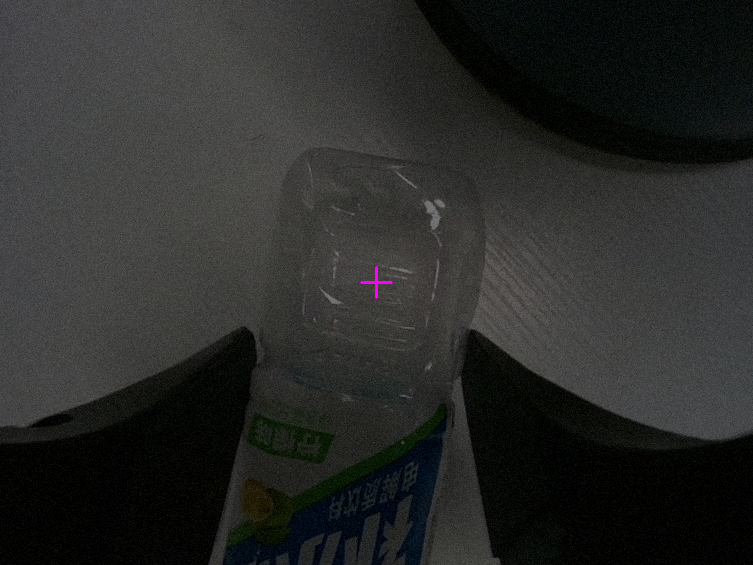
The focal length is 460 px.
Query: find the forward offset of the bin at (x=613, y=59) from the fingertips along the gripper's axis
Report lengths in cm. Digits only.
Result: 5.4
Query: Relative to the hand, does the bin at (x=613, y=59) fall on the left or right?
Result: right
